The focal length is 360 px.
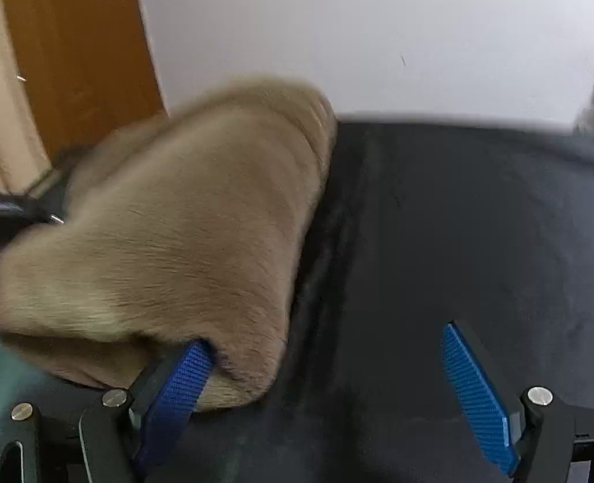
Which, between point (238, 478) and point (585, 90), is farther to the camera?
point (585, 90)

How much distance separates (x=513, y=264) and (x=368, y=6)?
1.312m

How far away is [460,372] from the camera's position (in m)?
0.094

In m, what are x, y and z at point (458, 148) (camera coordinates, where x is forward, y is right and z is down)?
(0.348, 0.173, -0.100)

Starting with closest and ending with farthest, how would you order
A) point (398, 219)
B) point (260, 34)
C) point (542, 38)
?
point (398, 219) → point (542, 38) → point (260, 34)

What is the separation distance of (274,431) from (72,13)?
62.68 inches

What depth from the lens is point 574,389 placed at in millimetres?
143

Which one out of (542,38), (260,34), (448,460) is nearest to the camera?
(448,460)

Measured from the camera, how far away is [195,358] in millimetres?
106

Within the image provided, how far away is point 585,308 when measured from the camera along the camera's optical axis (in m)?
0.178

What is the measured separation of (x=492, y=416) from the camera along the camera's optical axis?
7.0 cm

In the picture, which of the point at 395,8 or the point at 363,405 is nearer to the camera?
the point at 363,405

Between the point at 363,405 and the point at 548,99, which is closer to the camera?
the point at 363,405

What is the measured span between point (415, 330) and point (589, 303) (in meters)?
0.128

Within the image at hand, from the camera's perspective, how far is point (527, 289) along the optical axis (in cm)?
20.3

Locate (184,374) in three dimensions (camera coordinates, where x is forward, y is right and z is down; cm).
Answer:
(9.5, -3.3, 3.8)

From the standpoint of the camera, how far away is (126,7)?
1276 millimetres

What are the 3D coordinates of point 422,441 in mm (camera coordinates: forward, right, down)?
(151, 61, 102)

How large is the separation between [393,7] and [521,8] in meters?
0.520

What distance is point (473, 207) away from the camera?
0.276 meters

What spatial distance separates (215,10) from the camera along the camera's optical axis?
130.8cm

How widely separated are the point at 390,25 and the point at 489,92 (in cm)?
48.8

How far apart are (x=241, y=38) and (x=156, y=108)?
0.561m
